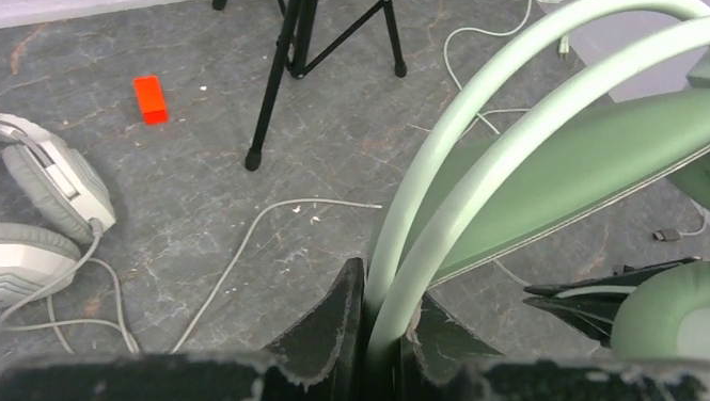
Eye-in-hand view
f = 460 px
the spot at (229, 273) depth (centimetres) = 51
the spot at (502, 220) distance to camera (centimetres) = 10
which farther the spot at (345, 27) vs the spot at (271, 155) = spot at (345, 27)
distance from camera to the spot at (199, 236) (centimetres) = 52
